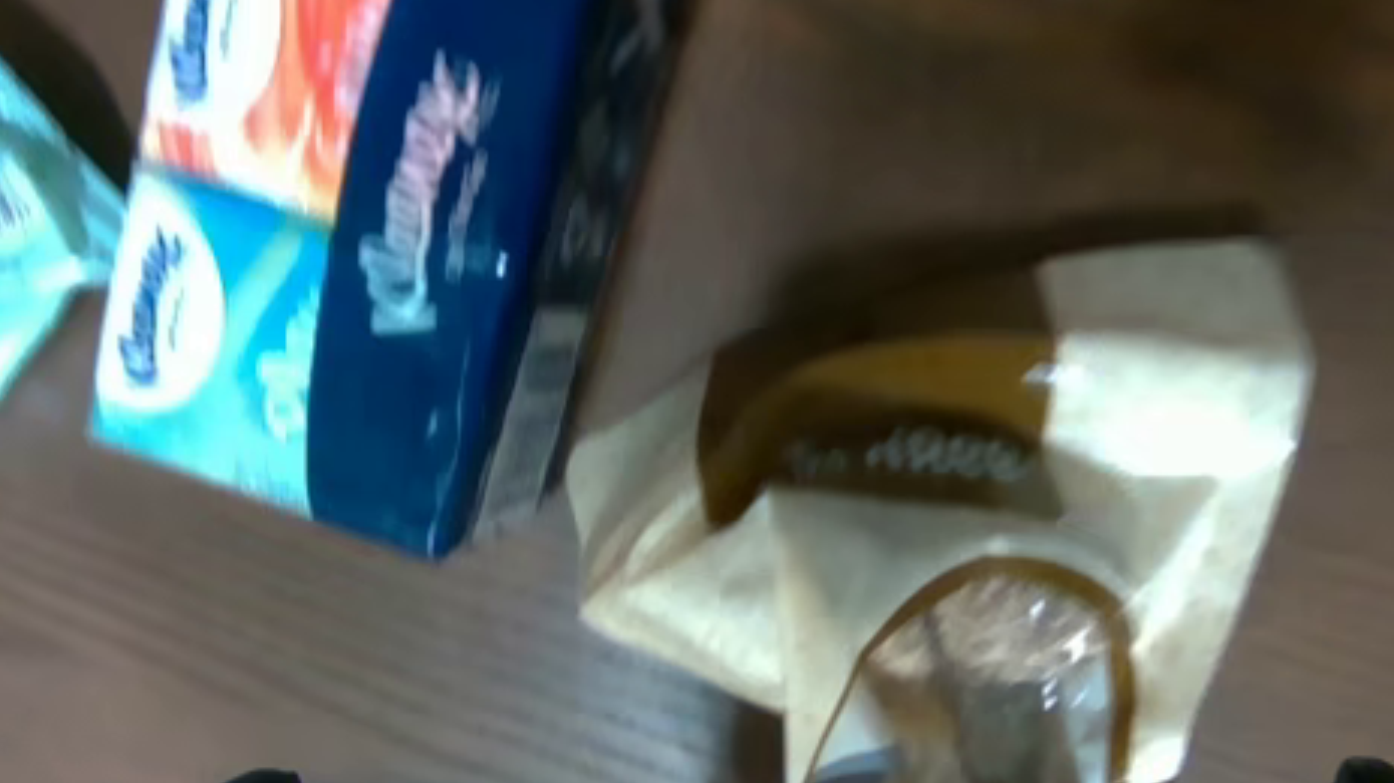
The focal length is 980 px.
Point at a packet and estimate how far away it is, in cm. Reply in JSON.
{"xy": [925, 519], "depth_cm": 16.6}
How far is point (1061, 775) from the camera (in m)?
0.185
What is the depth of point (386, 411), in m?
0.169
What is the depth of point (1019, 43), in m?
0.197
